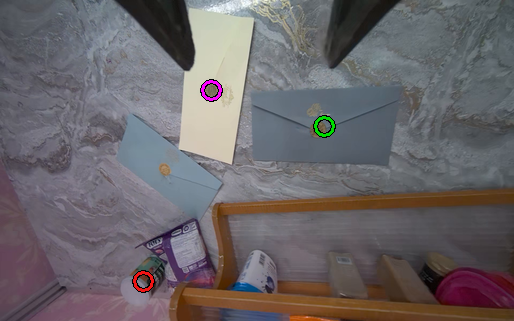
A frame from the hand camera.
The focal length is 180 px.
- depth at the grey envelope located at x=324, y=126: 29 centimetres
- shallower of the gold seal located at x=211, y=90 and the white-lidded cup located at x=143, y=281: the gold seal
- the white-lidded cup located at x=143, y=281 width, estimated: 6 centimetres
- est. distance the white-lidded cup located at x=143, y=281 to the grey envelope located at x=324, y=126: 46 centimetres
